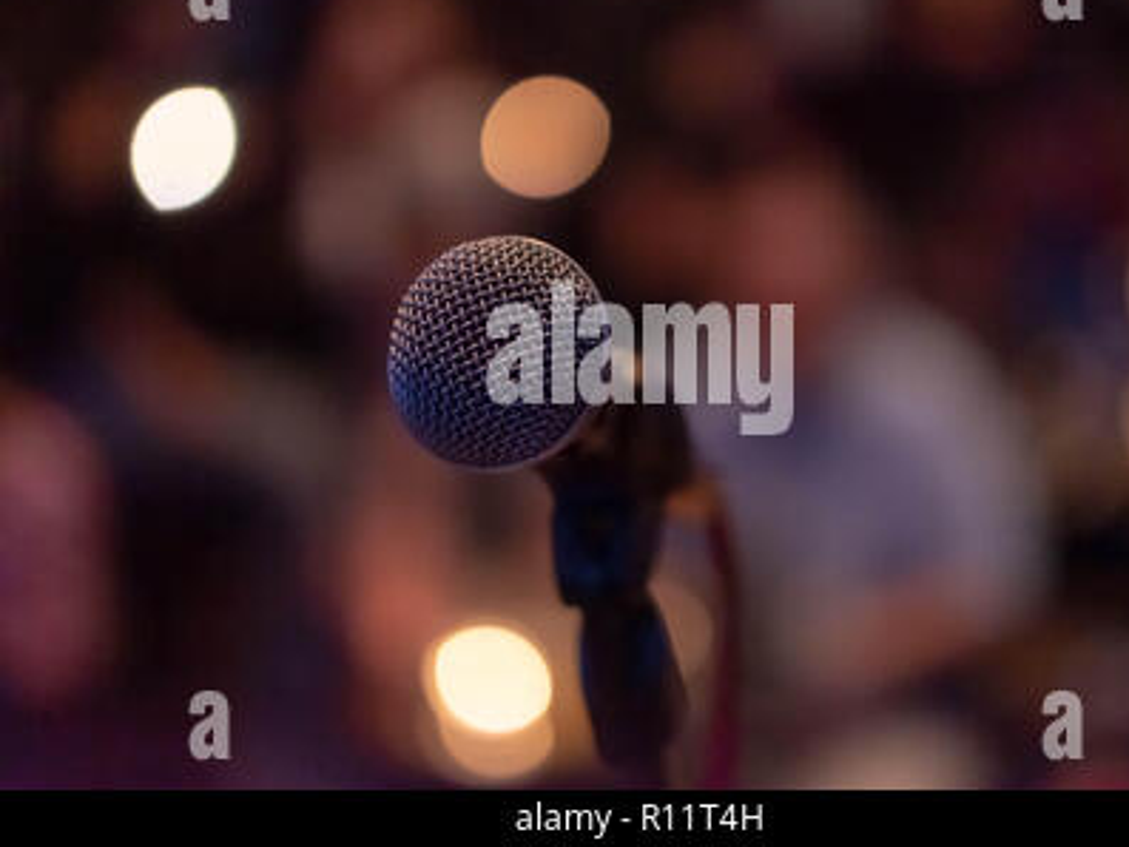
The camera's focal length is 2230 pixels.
A straight line from the microphone mesh head at (x=467, y=351) to the surface at (x=615, y=393) would be 1.5 in long.
The microphone mesh head lies at roughly 19.3 in from the camera.
The z-distance from the camera to the microphone stand is 20.3 in.
The surface at (x=456, y=376) and the microphone stand at (x=618, y=575) are 2.5 in apart.
In camera coordinates, the surface at (x=578, y=316) has a depth of 19.5 in.
The surface at (x=558, y=353) lies at a distance from the surface at (x=578, y=316) of about 0.4 in.
In camera coordinates, the surface at (x=558, y=353) has a depth of 19.4 in.
The photo places the surface at (x=456, y=376) at a depth of 19.2 in.
